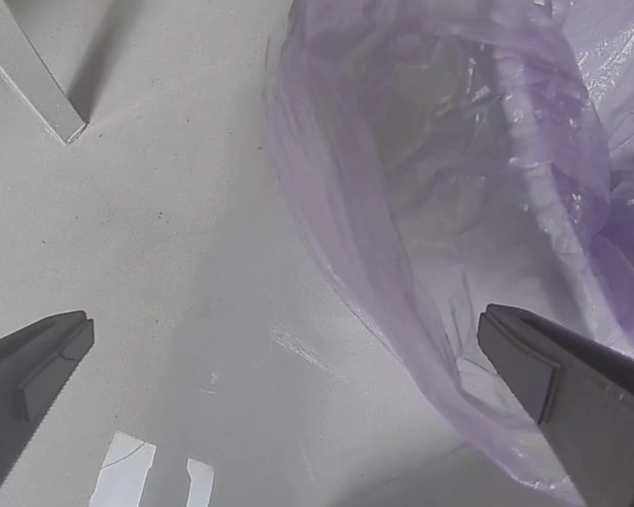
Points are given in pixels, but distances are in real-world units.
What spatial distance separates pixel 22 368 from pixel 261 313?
245mm

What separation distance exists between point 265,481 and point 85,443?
130mm

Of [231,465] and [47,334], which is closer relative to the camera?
[47,334]

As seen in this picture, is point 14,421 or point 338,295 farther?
point 338,295

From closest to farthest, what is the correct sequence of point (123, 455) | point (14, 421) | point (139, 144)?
point (14, 421), point (123, 455), point (139, 144)

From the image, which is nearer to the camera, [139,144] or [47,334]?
[47,334]

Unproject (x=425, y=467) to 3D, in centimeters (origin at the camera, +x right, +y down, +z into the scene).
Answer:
(8.5, 17.2, 32.8)

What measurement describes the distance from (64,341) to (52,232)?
25.1 centimetres

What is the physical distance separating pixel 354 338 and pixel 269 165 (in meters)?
0.15

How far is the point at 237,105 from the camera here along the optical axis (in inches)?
13.03

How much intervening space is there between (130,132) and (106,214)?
0.07 m

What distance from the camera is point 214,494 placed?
293 mm

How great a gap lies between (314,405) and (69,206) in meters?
0.24

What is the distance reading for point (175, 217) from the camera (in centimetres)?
31.0

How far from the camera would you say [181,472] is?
0.954 feet

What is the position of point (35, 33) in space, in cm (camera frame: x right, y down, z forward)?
(-26.6, -18.9, 29.7)

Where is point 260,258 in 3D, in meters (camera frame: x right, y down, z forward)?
(-0.043, 0.004, 0.320)

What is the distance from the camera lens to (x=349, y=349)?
1.070 ft

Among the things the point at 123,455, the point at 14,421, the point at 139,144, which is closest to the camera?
the point at 14,421

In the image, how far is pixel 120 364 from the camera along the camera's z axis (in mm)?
290

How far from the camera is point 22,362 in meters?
0.07

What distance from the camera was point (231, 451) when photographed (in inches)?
11.80

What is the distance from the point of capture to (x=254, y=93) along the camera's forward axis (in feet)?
1.10
